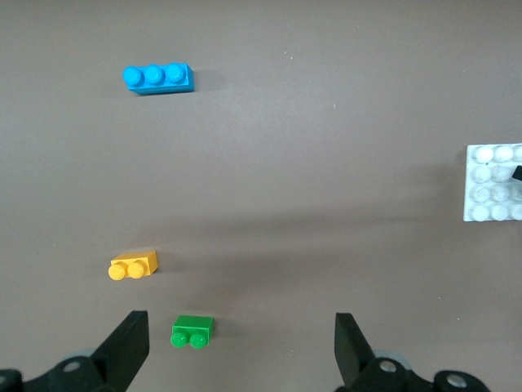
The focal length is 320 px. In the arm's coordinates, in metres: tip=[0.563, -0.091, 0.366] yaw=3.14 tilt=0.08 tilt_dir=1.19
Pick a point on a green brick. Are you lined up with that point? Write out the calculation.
Green brick: pixel (192, 330)
Going straight down, the gripper lands at: (264, 199)
Gap right in the picture ≈ -0.124 m
Gap up in the picture ≈ -0.211 m
Picture right, in the arm's axes = (cos(yaw), sin(yaw)) = (cos(3.14), sin(3.14)) = (-1.000, 0.002)
Picture up, in the arm's axes = (-sin(yaw), cos(yaw)) = (-0.002, -1.000)
Move = gap right × picture right + gap up × picture up = -0.124 × (-1.000, 0.002) + (-0.211) × (-0.002, -1.000) = (0.124, 0.211) m
New position = tip + move = (0.563, -0.091) + (0.124, 0.211) = (0.687, 0.120) m
Length of the move = √(0.124² + 0.211²) = 0.245 m
Lined up (within 0.02 m)? 0.245 ≥ 0.02, so no
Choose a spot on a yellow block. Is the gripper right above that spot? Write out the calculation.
Yellow block: pixel (139, 265)
Going straight down, the gripper lands at: (264, 199)
Gap right in the picture ≈ -0.200 m
Gap up in the picture ≈ -0.091 m
Picture right, in the arm's axes = (cos(yaw), sin(yaw)) = (cos(3.14), sin(3.14)) = (-1.000, 0.002)
Picture up, in the arm's axes = (-sin(yaw), cos(yaw)) = (-0.002, -1.000)
Move = gap right × picture right + gap up × picture up = -0.200 × (-1.000, 0.002) + (-0.091) × (-0.002, -1.000) = (0.200, 0.091) m
New position = tip + move = (0.563, -0.091) + (0.200, 0.091) = (0.763, 0.000) m
Length of the move = √(0.200² + 0.091²) = 0.220 m
Lined up (within 0.02 m)? 0.220 ≥ 0.02, so no
